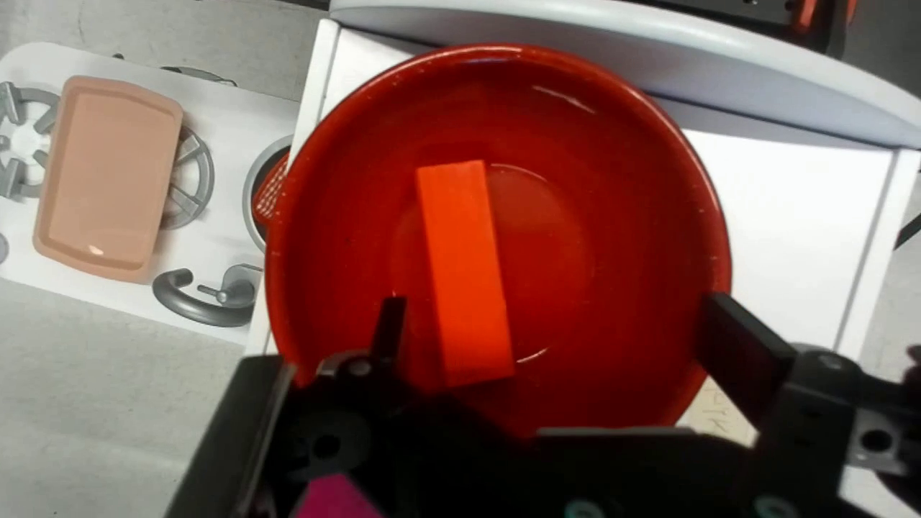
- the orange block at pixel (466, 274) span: 3.5 inches
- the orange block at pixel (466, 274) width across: 1.1 inches
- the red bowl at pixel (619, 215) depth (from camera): 8.1 inches
